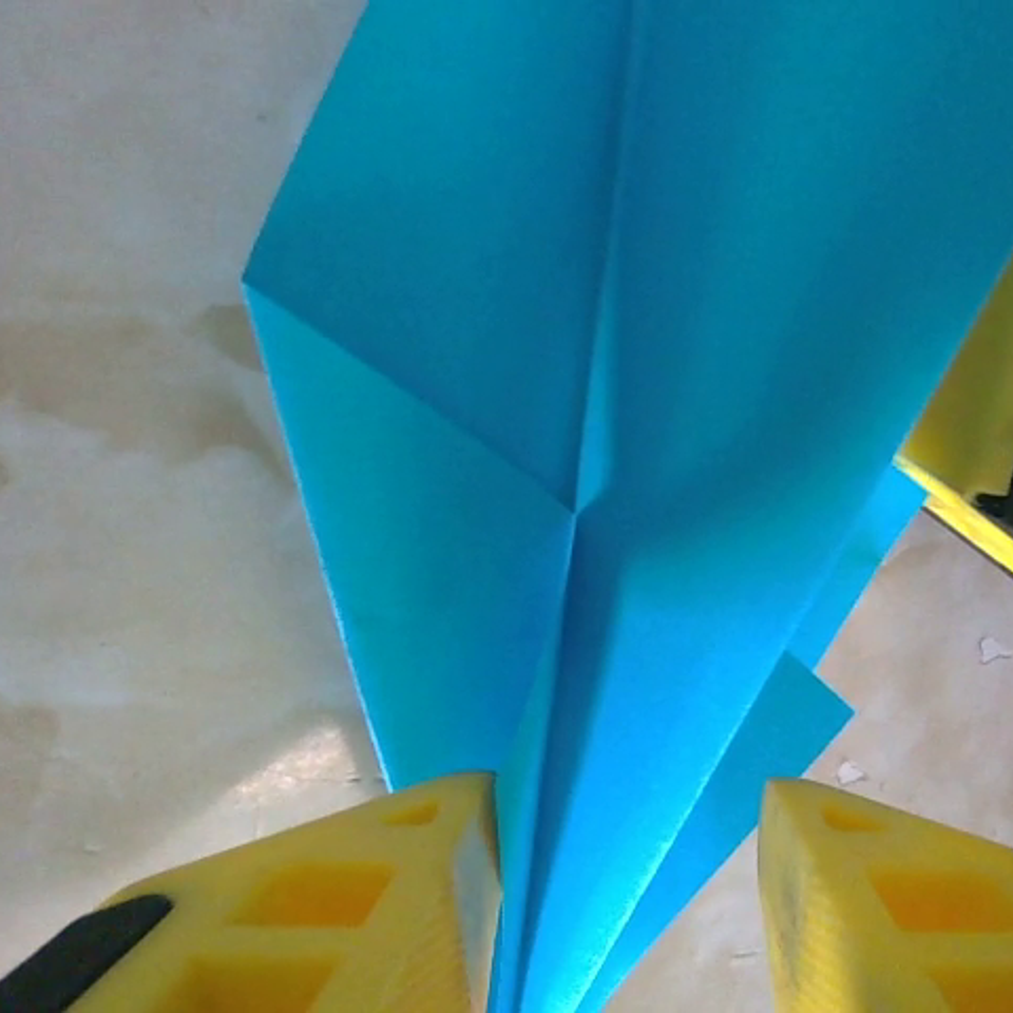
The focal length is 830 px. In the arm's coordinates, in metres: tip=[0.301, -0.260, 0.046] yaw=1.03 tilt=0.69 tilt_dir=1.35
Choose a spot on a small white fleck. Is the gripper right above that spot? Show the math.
Small white fleck: pixel (988, 644)
Going straight down, the gripper lands at: (632, 816)
Error right in the picture ≈ 0.131 m
Error up in the picture ≈ -0.024 m, after correcting for the viewing angle (in raw pixels, the point is above the landing spot)
Picture right, in the arm's axes = (cos(yaw), sin(yaw)) = (cos(1.03), sin(1.03)) = (0.515, 0.857)
Picture up, in the arm's axes = (-sin(yaw), cos(yaw)) = (-0.857, 0.515)
Move = error right × picture right + error up × picture up = 0.131 × (0.515, 0.857) + (-0.024) × (-0.857, 0.515) = (0.088, 0.100) m
Goal = tip + move = (0.301, -0.260) + (0.088, 0.100) = (0.389, -0.160) m
Distance to move = √(0.088² + 0.100²) = 0.133 m
Lined up (within 0.02 m)? 0.133 ≥ 0.02, so no
